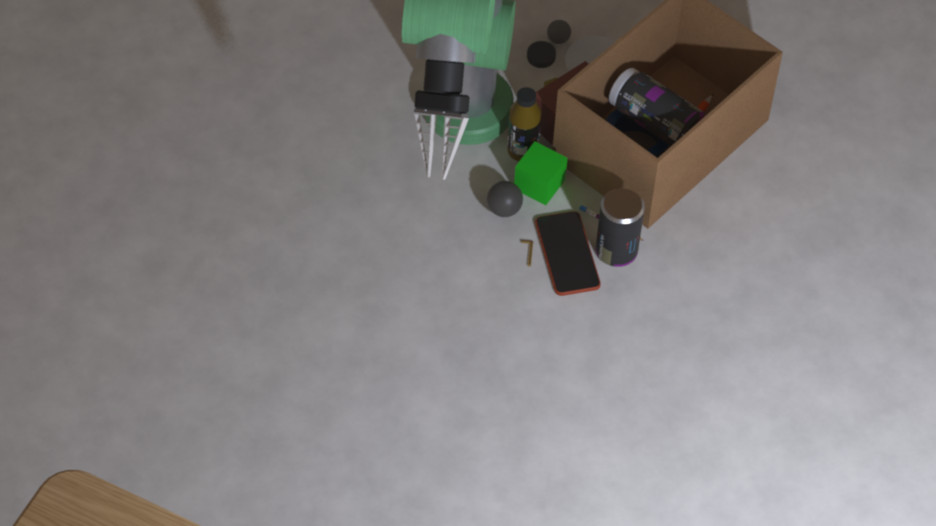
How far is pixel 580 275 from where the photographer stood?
3.629 metres

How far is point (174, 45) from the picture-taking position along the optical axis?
12.723ft

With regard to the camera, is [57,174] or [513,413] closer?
[513,413]

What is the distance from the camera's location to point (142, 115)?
12.447 ft

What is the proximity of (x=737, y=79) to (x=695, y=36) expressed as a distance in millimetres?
97

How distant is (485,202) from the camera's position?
371.3cm

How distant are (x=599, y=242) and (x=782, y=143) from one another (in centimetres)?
38.2

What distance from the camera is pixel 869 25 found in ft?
12.940

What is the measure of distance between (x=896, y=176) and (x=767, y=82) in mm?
261

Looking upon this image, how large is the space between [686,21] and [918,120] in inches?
16.06

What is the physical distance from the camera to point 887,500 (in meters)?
3.428

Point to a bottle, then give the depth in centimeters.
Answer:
(523,123), 368.2 centimeters

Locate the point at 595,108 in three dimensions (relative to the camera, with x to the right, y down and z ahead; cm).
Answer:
(20.2, -24.5, 377.0)

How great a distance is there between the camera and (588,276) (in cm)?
362.8

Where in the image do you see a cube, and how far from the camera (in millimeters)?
(540, 173), 3675 millimeters

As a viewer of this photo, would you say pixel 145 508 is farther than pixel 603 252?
No

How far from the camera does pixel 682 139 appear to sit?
11.743 ft

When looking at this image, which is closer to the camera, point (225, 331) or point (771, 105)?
point (225, 331)

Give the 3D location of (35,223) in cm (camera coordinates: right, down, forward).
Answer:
(-66.6, -6.0, 366.6)
